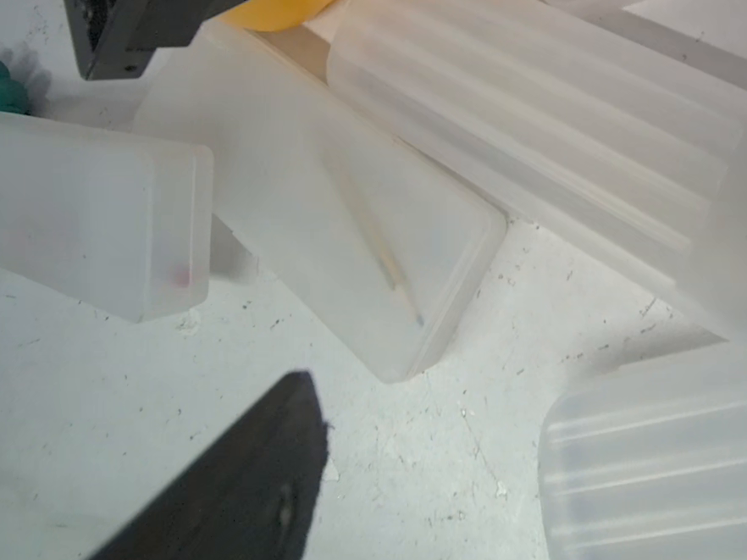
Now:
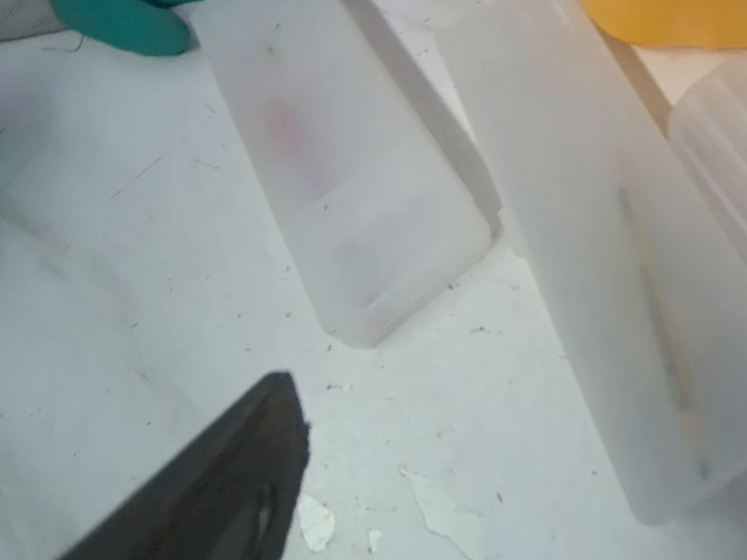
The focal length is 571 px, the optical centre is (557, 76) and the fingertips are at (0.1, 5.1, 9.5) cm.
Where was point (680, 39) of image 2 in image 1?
[318, 1]
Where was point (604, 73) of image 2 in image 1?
[269, 66]
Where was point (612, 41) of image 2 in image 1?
[270, 36]
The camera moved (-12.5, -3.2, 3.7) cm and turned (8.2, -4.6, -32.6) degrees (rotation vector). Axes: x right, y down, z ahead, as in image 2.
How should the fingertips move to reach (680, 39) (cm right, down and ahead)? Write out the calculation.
Same point in image 1: (318, 1)
Lens distortion: small
Without the rotation = (318, 1) rotated by (-8.2, 4.6, 32.6) degrees = (424, -19)
Parallax in x = 424 - 680 = -256 px
Pixels from centre = 424 - 557 = -133 px
Depth = (focal length * move right - pixels from centre * move ahead) / parallax = (571 * (-12.5) - (-133) * 3.7) / (-256) = (-7137.5 - (-492.1)) / (-256) = -6645.4 / (-256) = 26.0 cm
Right of the camera = (x - centre x) * depth / focal length = (680 - 557) * 26.0 / 571 = 5.6 cm
Down from the camera = (y - centre y) * depth / focal length = (39 - 76) * 26.0 / 571 = -1.7 cm
From the fingertips = (right, down, depth) - fingertips = (5.6, -1.7, 26.0) - (0.1, 5.1, 9.5) = (5.5, -6.8, 16.5) cm
Between the fingers? no
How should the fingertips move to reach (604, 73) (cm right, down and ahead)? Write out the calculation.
Same point in image 1: (269, 66)
Lens distortion: small
Without the rotation = (269, 66) rotated by (-8.2, 4.6, 32.6) degrees = (351, 8)
Parallax in x = 351 - 604 = -253 px
Pixels from centre = 351 - 557 = -206 px
Depth = (focal length * move right - pixels from centre * move ahead) / parallax = (571 * (-12.5) - (-206) * 3.7) / (-253) = (-7137.5 - (-762.2)) / (-253) = -6375.3 / (-253) = 25.2 cm
Right of the camera = (x - centre x) * depth / focal length = (604 - 557) * 25.2 / 571 = 2.1 cm
Down from the camera = (y - centre y) * depth / focal length = (73 - 76) * 25.2 / 571 = -0.1 cm
From the fingertips = (right, down, depth) - fingertips = (2.1, -0.1, 25.2) - (0.1, 5.1, 9.5) = (2.0, -5.2, 15.7) cm
Between the fingers? no
